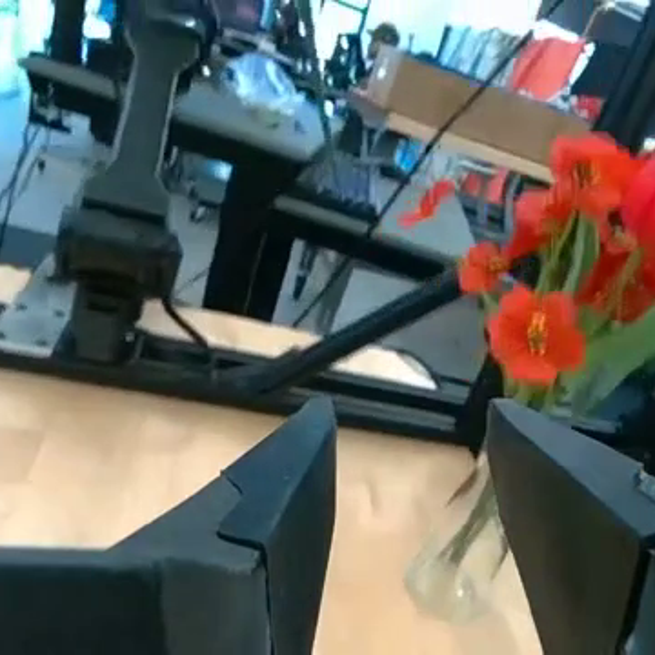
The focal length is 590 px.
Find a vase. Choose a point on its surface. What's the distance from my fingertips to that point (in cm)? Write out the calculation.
Where the fingertips would meet: at (412, 437), depth ≈ 11.0 cm
Vase: at (452, 572), depth ≈ 39.5 cm
Forward = object depth − fingertip depth = 39.5 − 11.0 = 28.5 cm
Right of the fingertips ≈ 5.3 cm
Down from the fingertips ≈ 14.1 cm
Distance = √(forward² + right² + down²) = √(28.5² + 5.3² + 14.1²) = 32.2 cm
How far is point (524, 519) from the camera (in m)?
0.09
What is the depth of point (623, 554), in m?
0.06
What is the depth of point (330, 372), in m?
0.59
